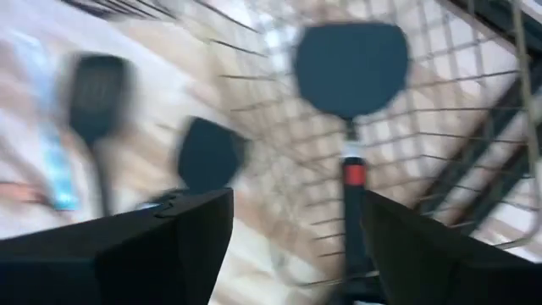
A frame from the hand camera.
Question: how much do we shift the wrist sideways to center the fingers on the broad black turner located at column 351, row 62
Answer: right 0.078 meters

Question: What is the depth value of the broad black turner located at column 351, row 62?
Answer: 0.311 meters

